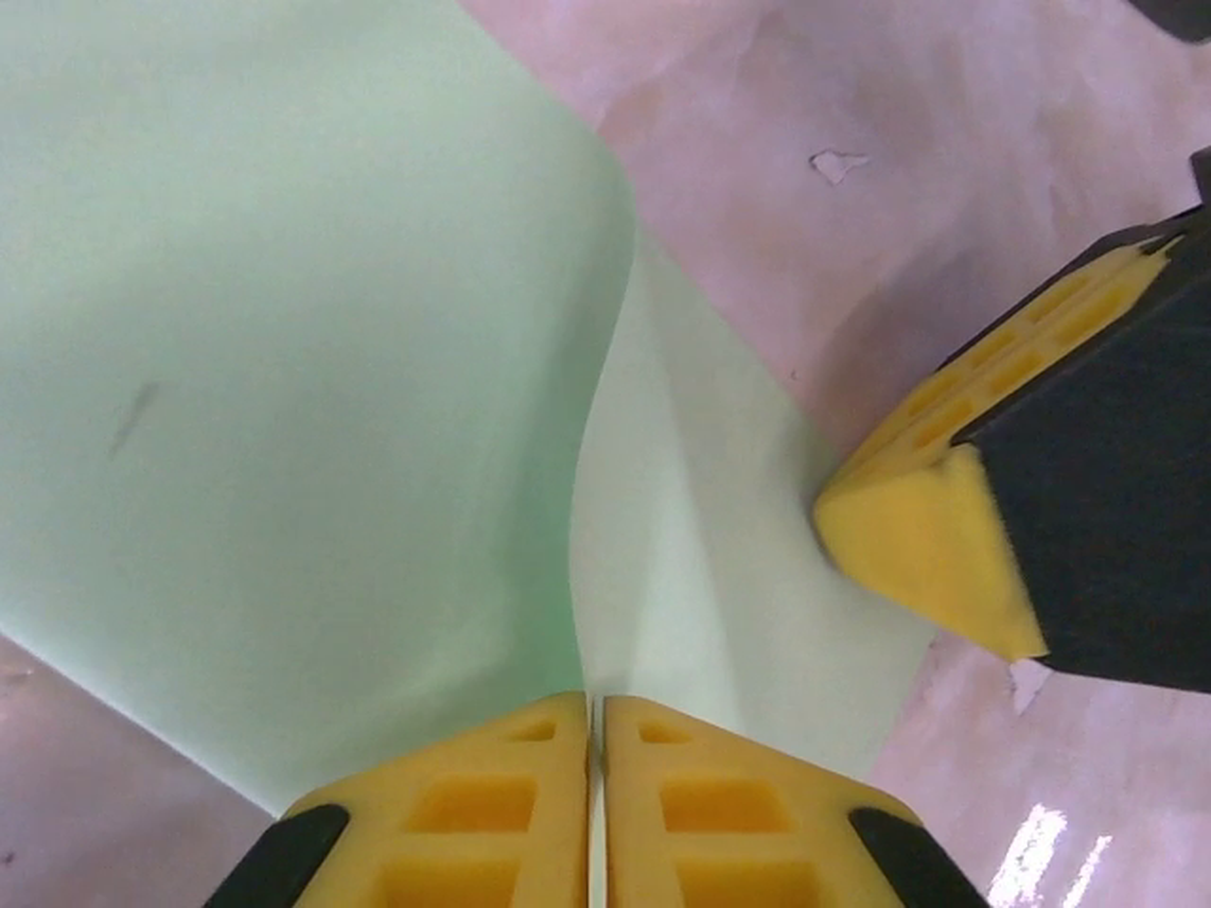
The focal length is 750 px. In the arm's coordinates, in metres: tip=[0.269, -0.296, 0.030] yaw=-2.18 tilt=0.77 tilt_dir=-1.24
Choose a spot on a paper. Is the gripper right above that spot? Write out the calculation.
Paper: pixel (284, 379)
Spot straight below the gripper: (545, 710)
Gap right in the image: about -0.037 m
Gap up in the image: about 0.044 m
Image right, in the arm's axes = (cos(yaw), sin(yaw)) = (cos(-2.18), sin(-2.18)) = (-0.572, -0.820)
Image up, in the arm's axes = (-sin(yaw), cos(yaw)) = (0.820, -0.572)
Move = gap right * image right + gap up * image up = -0.037 * (-0.572, -0.820) + 0.044 * (0.820, -0.572) = (0.057, 0.005) m
Goal = tip + move = (0.269, -0.296) + (0.057, 0.005) = (0.326, -0.291) m
Distance to move = sqrt(0.057^2 + 0.005^2) = 0.057 m
Lined up (within 0.02 m)? 0.057 >= 0.02, so no
